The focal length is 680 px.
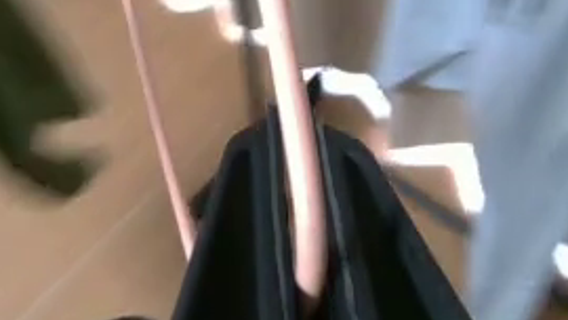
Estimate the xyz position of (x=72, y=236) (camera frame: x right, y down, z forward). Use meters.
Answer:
(-0.399, 0.146, 1.258)

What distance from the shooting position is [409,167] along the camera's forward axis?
4.092 ft

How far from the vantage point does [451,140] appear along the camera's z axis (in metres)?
1.20

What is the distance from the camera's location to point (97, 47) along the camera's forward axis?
145.8 centimetres

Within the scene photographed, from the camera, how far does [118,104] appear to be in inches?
54.54

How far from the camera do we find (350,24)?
118.7 centimetres

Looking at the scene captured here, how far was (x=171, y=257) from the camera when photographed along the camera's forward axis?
4.016ft

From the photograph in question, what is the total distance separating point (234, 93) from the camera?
1355mm

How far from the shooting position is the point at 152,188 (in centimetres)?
129.2

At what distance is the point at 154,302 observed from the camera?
118.4cm

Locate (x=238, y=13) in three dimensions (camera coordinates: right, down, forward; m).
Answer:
(-0.091, -0.287, 1.349)
